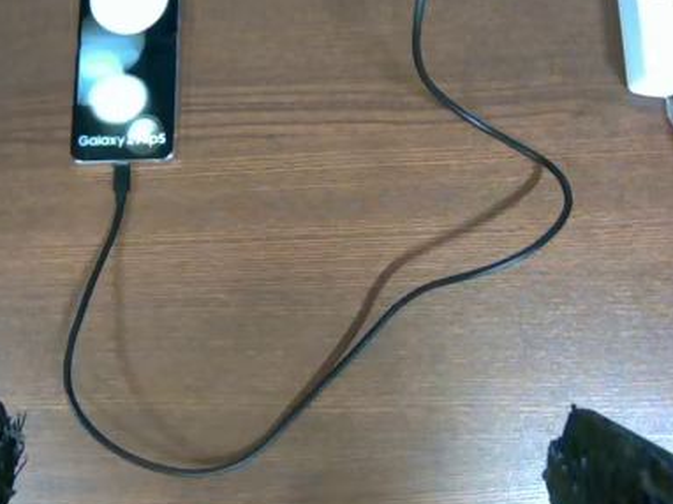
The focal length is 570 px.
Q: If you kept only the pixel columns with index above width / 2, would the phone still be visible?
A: no
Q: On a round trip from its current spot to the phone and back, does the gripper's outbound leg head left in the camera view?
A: yes
